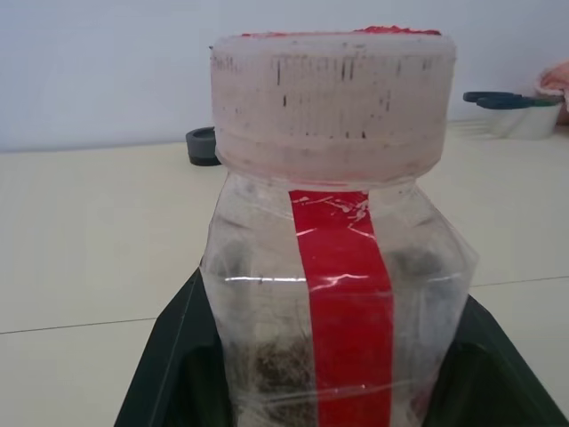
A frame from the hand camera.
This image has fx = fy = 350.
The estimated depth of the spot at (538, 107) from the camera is 19 in.
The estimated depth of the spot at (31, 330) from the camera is 9 in.
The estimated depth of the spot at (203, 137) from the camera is 19 in.
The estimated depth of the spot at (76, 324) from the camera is 9 in.
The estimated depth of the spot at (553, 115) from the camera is 19 in.
